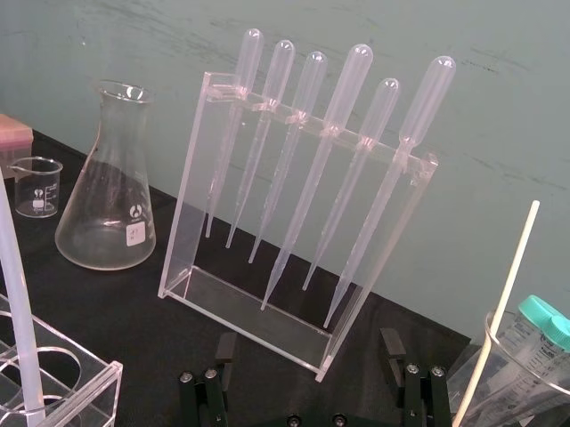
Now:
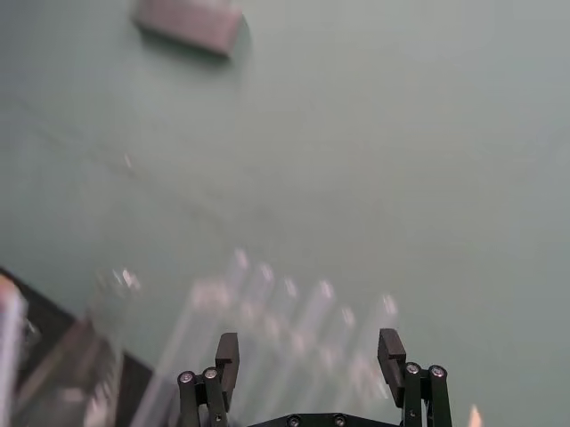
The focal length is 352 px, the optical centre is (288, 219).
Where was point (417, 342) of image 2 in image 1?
[461, 165]
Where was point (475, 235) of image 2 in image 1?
[547, 25]
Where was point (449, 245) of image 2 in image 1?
[510, 44]
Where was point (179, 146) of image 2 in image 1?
out of view
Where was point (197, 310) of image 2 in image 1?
[211, 105]
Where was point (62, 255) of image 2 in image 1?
[84, 119]
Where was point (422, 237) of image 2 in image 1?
[476, 39]
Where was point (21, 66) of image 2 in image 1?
out of view
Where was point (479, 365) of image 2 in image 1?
[530, 181]
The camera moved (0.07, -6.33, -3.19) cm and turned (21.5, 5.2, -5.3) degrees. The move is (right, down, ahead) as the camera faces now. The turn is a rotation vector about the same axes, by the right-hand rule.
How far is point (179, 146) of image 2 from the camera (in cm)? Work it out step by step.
Same point in image 1: out of view, so can't triangulate
Depth by eye ≈ 76.9 cm
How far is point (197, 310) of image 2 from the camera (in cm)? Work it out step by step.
Same point in image 1: (211, 105)
Lens distortion: small
With the camera's turn undone = (211, 105) rotated by (-21.5, -5.2, 5.3) degrees = (186, 232)
Parallax in y = 232 − 310 = -78 px
Pixels from centre = 232 − 219 = 13 px
Depth = (focal length × move down − pixels from centre × move ahead) / parallax = (352 × (-6.33) − 13 × (-3.19)) / (-78) = (-2228.16 − (-41.47)) / (-78) = -2186.69 / (-78) = 28.0 cm
